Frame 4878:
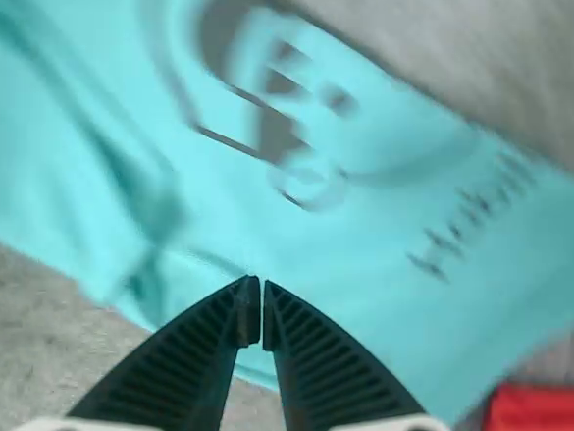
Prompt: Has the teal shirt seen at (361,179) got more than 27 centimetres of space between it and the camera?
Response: No.

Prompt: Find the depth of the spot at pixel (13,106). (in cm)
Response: 17.9 centimetres.

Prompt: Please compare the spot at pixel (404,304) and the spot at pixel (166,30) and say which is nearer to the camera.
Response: The spot at pixel (166,30).

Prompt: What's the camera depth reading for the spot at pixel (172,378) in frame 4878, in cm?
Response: 9.0 centimetres.

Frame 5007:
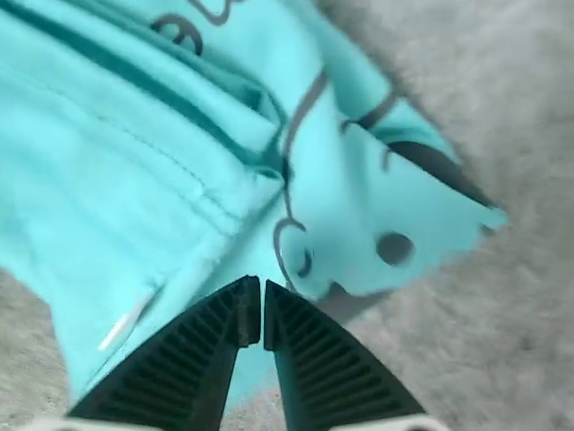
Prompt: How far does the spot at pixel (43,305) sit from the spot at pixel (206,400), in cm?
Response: 12.1 centimetres.

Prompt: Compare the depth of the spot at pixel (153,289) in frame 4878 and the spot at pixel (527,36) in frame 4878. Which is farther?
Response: The spot at pixel (153,289) in frame 4878.

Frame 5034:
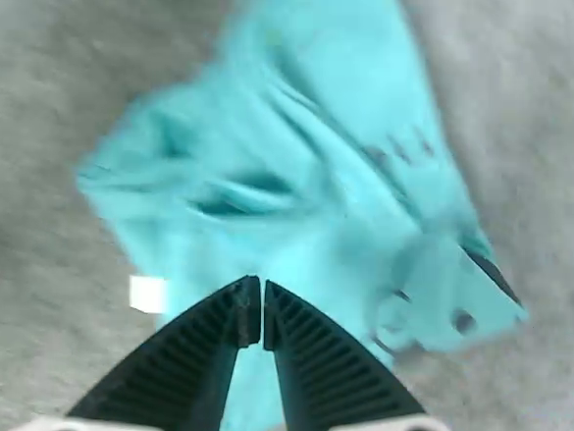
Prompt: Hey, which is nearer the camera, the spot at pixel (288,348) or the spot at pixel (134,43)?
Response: The spot at pixel (288,348).

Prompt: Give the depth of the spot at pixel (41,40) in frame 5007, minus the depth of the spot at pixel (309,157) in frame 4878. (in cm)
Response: -6.0 centimetres.

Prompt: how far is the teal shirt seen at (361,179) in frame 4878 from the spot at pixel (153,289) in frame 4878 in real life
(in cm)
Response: 10.9 centimetres.

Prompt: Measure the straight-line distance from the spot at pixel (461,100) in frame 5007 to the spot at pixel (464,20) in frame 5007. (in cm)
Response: 2.3 centimetres.

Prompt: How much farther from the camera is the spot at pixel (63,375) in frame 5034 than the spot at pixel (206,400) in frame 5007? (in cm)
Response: 12.8 centimetres.

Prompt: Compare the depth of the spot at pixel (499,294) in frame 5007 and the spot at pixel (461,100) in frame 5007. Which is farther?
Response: The spot at pixel (499,294) in frame 5007.

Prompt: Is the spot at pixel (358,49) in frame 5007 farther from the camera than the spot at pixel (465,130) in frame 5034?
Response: No.

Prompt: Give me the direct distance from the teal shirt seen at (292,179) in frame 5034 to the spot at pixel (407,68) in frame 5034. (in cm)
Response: 6.2 centimetres.

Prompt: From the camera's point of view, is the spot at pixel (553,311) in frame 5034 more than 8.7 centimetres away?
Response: Yes.

